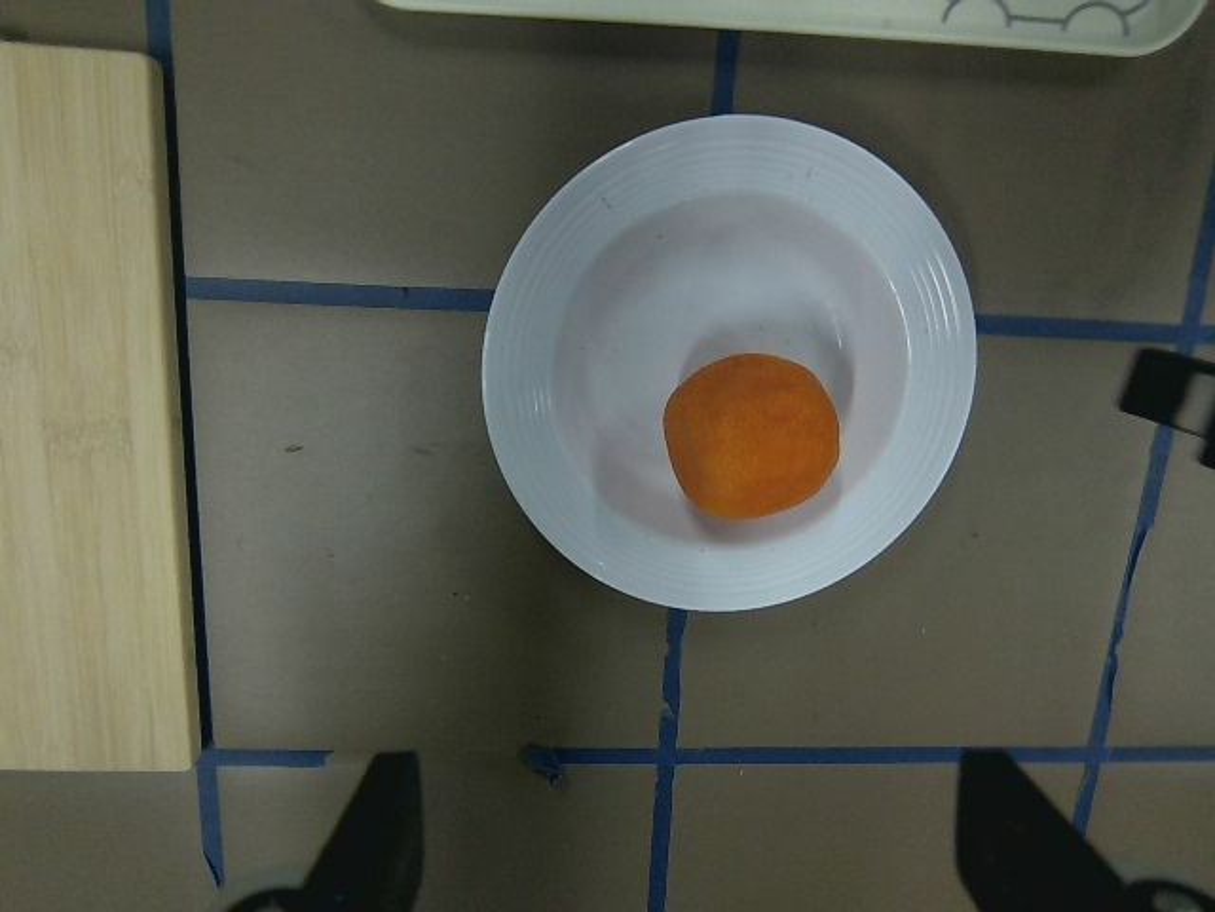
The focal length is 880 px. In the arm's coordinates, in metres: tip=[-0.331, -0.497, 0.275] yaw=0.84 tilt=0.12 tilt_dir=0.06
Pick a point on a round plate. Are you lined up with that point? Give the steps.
Round plate: at (714, 238)
Spot straight below the gripper: (595, 475)
Error right in the image ≈ 0.057 m
Error up in the image ≈ 0.107 m
Image right, in the arm's axes = (cos(yaw), sin(yaw)) = (cos(0.84), sin(0.84)) = (0.667, 0.745)
Image up, in the arm's axes = (-sin(yaw), cos(yaw)) = (-0.745, 0.667)
Move = error right × image right + error up × image up = 0.057 × (0.667, 0.745) + 0.107 × (-0.745, 0.667) = (-0.042, 0.114) m
Goal = tip + move = (-0.331, -0.497) + (-0.042, 0.114) = (-0.373, -0.383) m
Distance to move = √((-0.042)² + 0.114²) = 0.121 m
Lined up (within 0.02 m)? 0.121 ≥ 0.02, so no
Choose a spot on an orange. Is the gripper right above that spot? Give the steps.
Orange: at (748, 422)
Spot straight below the gripper: (595, 475)
Error right in the image ≈ 0.061 m
Error up in the image ≈ 0.031 m
Image right, in the arm's axes = (cos(yaw), sin(yaw)) = (cos(0.84), sin(0.84)) = (0.667, 0.745)
Image up, in the arm's axes = (-sin(yaw), cos(yaw)) = (-0.745, 0.667)
Move = error right × image right + error up × image up = 0.061 × (0.667, 0.745) + 0.031 × (-0.745, 0.667) = (0.018, 0.066) m
Goal = tip + move = (-0.331, -0.497) + (0.018, 0.066) = (-0.313, -0.431) m
Distance to move = √(0.018² + 0.066²) = 0.068 m
Lined up (within 0.02 m)? 0.068 ≥ 0.02, so no
